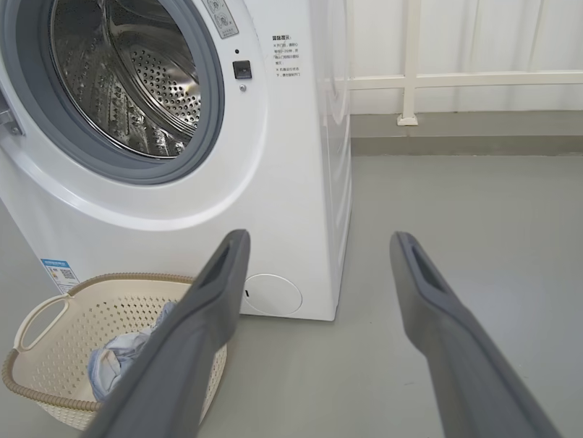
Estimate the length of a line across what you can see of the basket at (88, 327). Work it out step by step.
Real size ≈ 21.8 cm
Edges: (35, 400), (128, 273)
Apparent size = sqrt((128 - 35)^2 + (400 - 273)^2) = 157 px
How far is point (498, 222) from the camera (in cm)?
82.7
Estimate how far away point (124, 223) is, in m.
0.59
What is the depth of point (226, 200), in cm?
53.4
